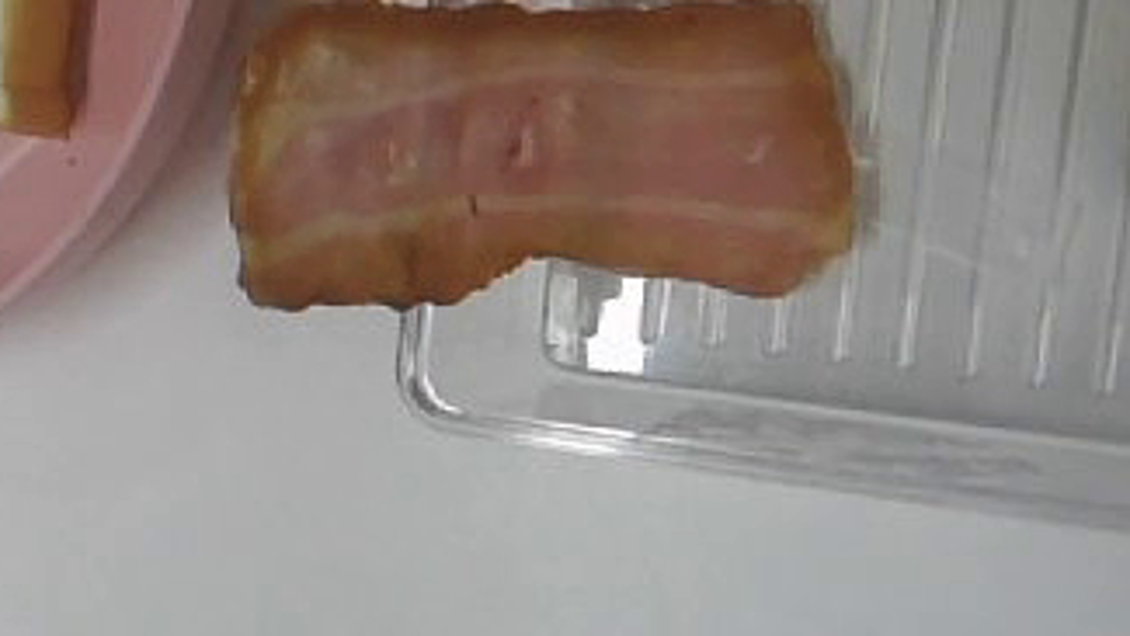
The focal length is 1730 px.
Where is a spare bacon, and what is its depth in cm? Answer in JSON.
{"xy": [540, 151], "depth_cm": 28.8}
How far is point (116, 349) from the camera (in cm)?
34.8
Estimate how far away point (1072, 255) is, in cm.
28.8
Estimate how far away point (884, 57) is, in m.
0.295
